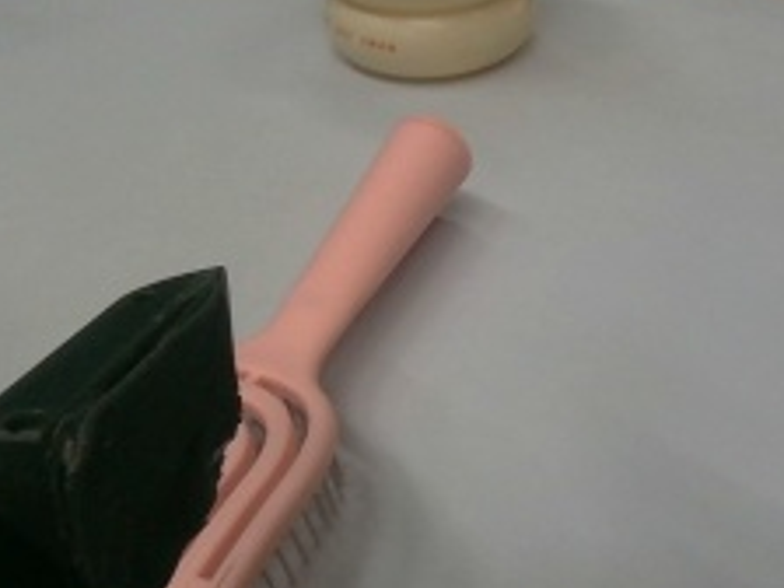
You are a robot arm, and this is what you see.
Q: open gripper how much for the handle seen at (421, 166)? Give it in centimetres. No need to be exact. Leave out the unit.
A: 2
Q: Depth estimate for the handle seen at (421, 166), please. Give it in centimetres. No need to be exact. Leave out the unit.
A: 24
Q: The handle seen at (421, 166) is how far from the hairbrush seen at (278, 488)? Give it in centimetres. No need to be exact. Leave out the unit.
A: 12
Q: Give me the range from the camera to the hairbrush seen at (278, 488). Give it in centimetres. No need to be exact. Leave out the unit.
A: 16
